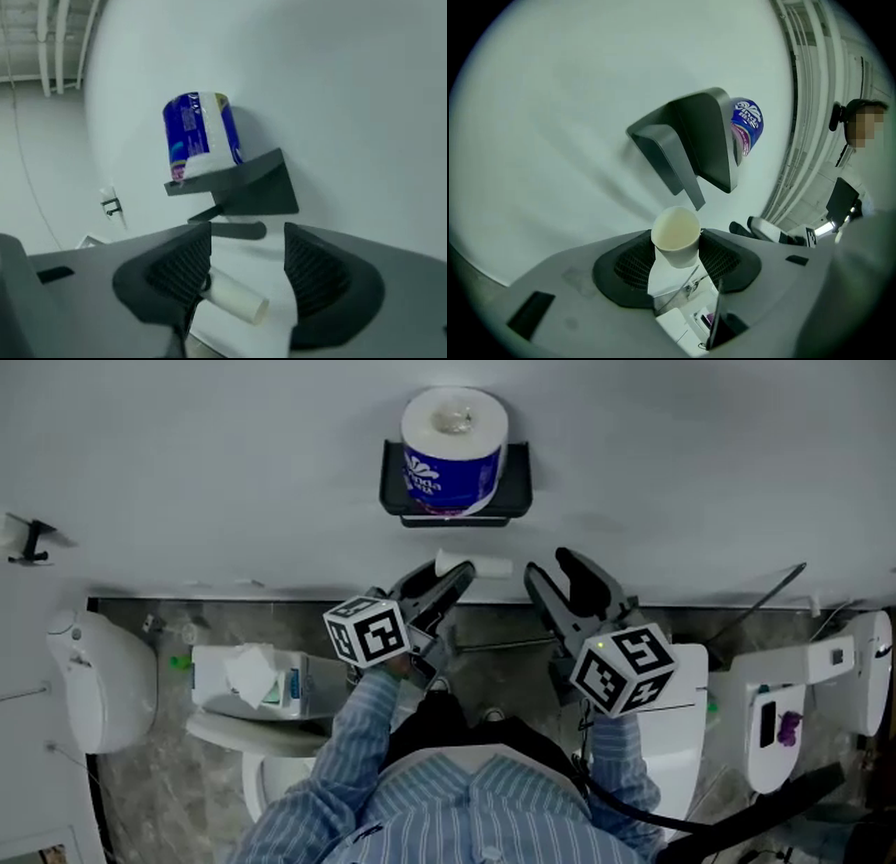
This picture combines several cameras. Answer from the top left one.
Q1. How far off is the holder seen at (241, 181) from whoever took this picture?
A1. The holder seen at (241, 181) is at a depth of 15.7 centimetres.

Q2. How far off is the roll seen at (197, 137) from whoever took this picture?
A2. The roll seen at (197, 137) is at a depth of 18.6 centimetres.

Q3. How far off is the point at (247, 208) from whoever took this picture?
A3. The point at (247, 208) is at a depth of 28.3 centimetres.

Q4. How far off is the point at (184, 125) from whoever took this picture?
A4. The point at (184, 125) is at a depth of 18.7 centimetres.

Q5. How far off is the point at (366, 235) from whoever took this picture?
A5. The point at (366, 235) is at a depth of 16.5 centimetres.

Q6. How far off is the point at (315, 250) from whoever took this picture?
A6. The point at (315, 250) is at a depth of 6.6 centimetres.

